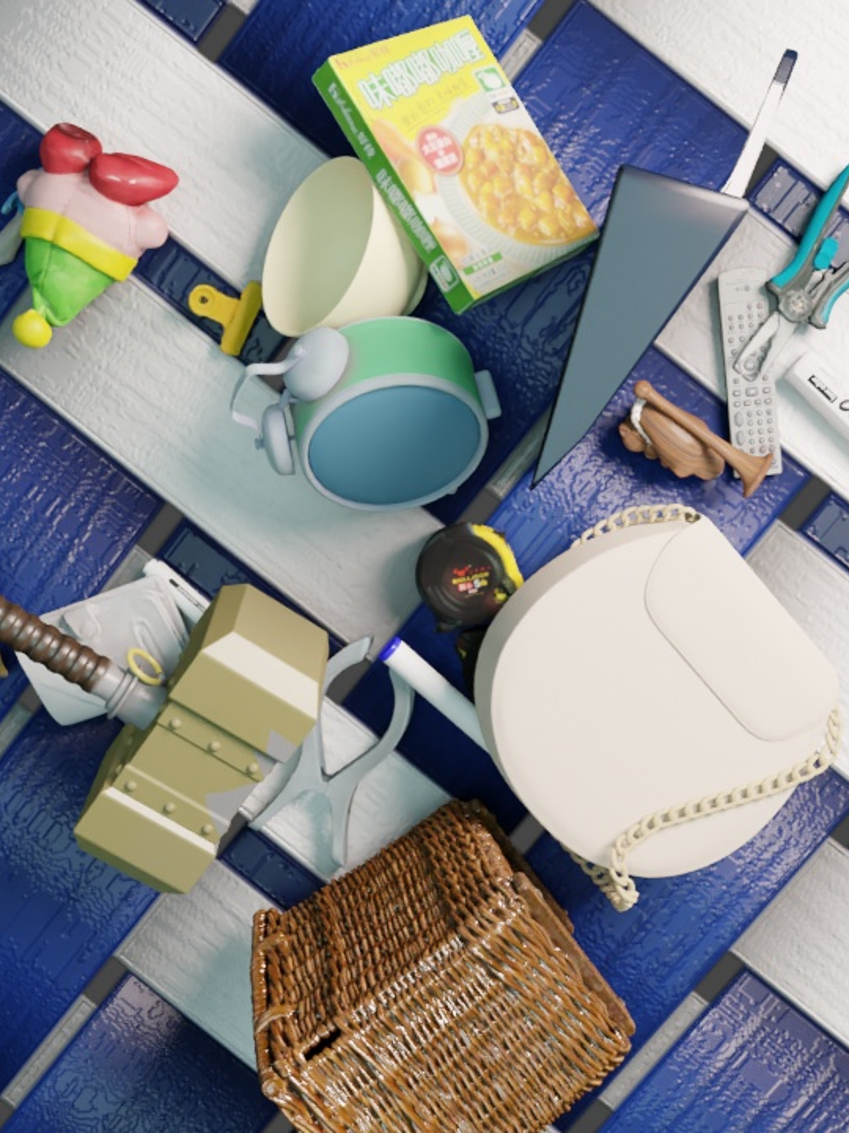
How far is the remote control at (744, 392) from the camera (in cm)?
94.9
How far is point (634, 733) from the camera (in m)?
0.87
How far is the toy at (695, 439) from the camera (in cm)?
94.1
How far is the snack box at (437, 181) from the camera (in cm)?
90.3
